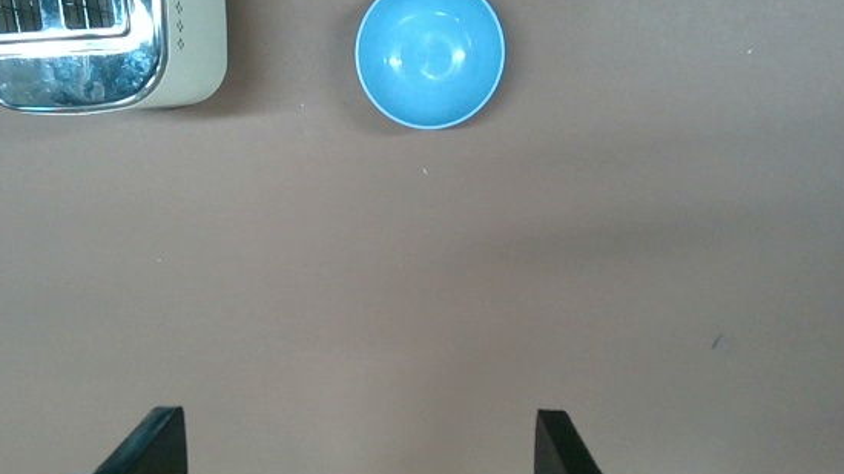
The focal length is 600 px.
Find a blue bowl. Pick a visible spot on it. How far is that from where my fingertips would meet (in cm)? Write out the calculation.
Where the fingertips would meet: at (360, 446), depth ≈ 16.4 cm
Blue bowl: at (431, 42), depth ≈ 56.6 cm
Forward = object depth - fingertip depth = 56.6 - 16.4 = 40.2 cm
Right of the fingertips ≈ 4.3 cm
Down from the fingertips ≈ -23.3 cm
Straight-line distance = √(forward² + right² + down²) = √(40.2² + 4.3² + (-23.3)²) = 46.7 cm
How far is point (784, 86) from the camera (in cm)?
58.8
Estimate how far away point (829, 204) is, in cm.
61.2
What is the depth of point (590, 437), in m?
0.673
